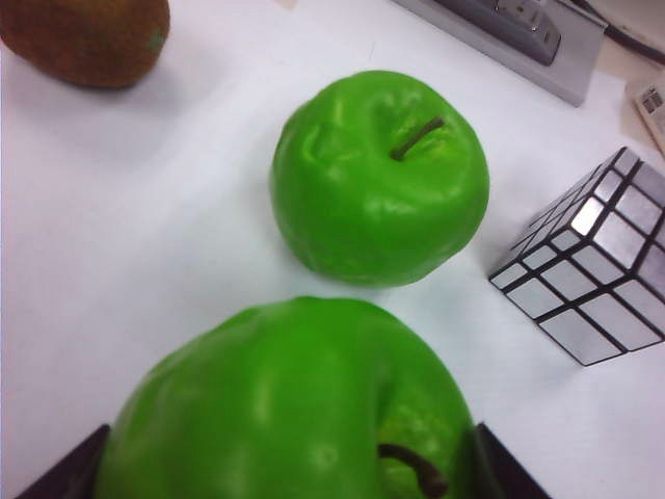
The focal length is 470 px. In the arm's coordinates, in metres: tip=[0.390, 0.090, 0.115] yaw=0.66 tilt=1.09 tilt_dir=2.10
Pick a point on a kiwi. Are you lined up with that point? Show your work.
Kiwi: pixel (86, 42)
Going straight down, the gripper lands at: (294, 431)
Gap right in the image ≈ -0.083 m
Gap up in the image ≈ 0.140 m
Image right, in the arm's axes = (cos(yaw), sin(yaw)) = (cos(0.66), sin(0.66)) = (0.790, 0.613)
Image up, in the arm's axes = (-sin(yaw), cos(yaw)) = (-0.613, 0.790)
Move = gap right × image right + gap up × image up = -0.083 × (0.790, 0.613) + 0.140 × (-0.613, 0.790) = (-0.151, 0.060) m
Target = tip + move = (0.390, 0.090) + (-0.151, 0.060) = (0.239, 0.150) m
Length of the move = √((-0.151)² + 0.060²) = 0.162 m
Lined up (within 0.02 m)? 0.162 ≥ 0.02, so no
